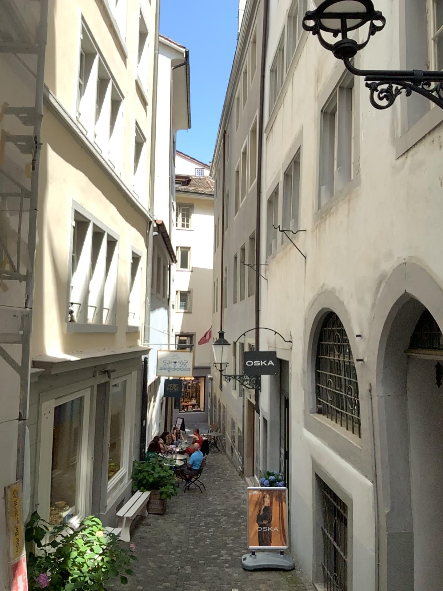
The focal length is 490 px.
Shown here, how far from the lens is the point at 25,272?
3125 mm

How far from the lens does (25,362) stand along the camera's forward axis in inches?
128

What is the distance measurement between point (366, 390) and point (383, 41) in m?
3.22

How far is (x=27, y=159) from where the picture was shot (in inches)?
115

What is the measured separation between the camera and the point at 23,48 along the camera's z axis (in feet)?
10.2

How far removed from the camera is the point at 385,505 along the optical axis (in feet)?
14.8

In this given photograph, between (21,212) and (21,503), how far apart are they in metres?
1.86

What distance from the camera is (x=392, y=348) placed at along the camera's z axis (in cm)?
445

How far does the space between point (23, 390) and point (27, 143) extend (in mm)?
1547

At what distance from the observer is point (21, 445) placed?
319 cm

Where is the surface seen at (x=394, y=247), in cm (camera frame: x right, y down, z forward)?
(143, -39, 412)

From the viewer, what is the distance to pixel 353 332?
4.94 metres

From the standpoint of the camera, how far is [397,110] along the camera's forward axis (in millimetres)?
4102

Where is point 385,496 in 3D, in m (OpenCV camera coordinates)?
(1.49, 1.85, 4.52)

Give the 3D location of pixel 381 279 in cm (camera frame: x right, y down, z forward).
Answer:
(140, -13, 438)
